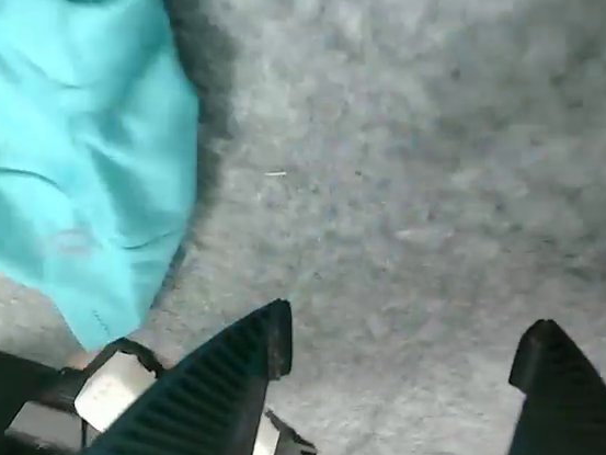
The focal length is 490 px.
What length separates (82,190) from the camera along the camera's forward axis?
0.544 feet

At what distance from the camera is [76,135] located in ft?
0.48

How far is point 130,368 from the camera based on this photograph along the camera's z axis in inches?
9.65

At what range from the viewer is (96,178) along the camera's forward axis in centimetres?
15.3

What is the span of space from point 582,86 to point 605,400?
0.231ft

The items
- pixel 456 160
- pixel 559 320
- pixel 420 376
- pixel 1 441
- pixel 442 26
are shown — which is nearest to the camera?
pixel 442 26

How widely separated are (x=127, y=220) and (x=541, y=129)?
0.12m

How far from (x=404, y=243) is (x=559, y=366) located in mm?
69

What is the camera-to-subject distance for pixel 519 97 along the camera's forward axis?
11.9 centimetres

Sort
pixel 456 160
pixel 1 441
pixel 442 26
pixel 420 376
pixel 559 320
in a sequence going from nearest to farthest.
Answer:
pixel 442 26, pixel 456 160, pixel 559 320, pixel 420 376, pixel 1 441

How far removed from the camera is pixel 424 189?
0.471 feet

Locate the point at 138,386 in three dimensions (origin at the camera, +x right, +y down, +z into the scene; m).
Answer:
(-0.081, 0.078, 0.247)

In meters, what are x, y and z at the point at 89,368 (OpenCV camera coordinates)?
(-0.115, 0.076, 0.273)

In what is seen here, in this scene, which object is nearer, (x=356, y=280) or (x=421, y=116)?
(x=421, y=116)

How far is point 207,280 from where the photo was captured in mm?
197

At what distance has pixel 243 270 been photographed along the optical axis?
18.7cm

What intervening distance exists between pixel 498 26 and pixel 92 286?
6.74 inches

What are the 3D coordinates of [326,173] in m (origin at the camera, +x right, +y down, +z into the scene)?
(0.007, -0.016, 0.149)

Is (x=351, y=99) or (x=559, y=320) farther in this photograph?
(x=559, y=320)

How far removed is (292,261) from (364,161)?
0.170ft

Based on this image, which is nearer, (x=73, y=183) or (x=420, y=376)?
(x=73, y=183)

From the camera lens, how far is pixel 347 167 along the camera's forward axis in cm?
14.5

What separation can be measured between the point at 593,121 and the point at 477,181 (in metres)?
0.03
